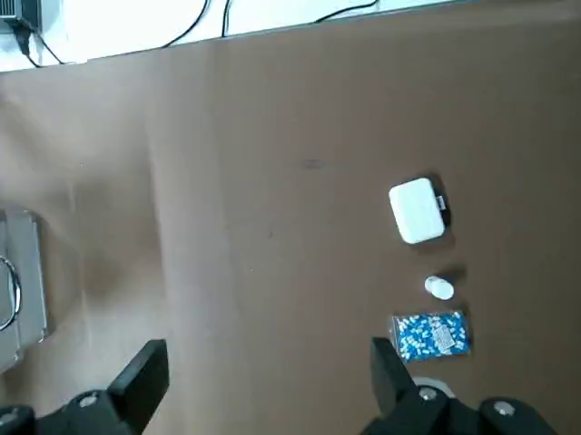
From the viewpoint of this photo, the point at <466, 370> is 65.8 centimeters away.
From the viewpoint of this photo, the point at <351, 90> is 65.9 centimeters away.
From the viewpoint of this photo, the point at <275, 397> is 66.8 centimeters away.
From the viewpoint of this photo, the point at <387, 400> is 11.7 centimeters away.
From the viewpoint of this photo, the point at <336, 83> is 66.0 centimeters away.
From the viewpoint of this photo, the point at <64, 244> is 67.7 centimeters away.
